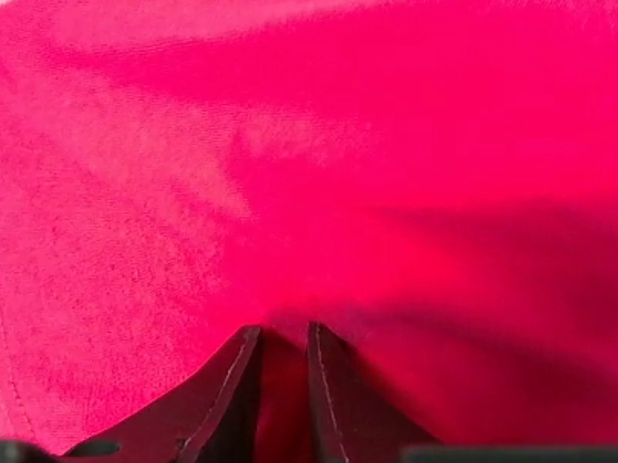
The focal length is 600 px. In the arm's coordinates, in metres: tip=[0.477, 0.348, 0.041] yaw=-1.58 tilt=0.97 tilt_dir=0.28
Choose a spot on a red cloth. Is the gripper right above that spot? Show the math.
Red cloth: pixel (481, 135)
Where the gripper would land: (284, 341)
Error right in the image ~ 0.049 m
Error up in the image ~ 0.045 m
Image right, in the arm's axes = (cos(yaw), sin(yaw)) = (cos(-1.58), sin(-1.58)) = (-0.009, -1.000)
Image up, in the arm's axes = (-sin(yaw), cos(yaw)) = (1.000, -0.009)
Move = error right * image right + error up * image up = 0.049 * (-0.009, -1.000) + 0.045 * (1.000, -0.009) = (0.045, -0.049) m
New position = tip + move = (0.477, 0.348) + (0.045, -0.049) = (0.522, 0.299) m
Length of the move = sqrt(0.045**2 + (-0.049)**2) = 0.067 m
Lined up (within 0.02 m)? 0.067 >= 0.02, so no
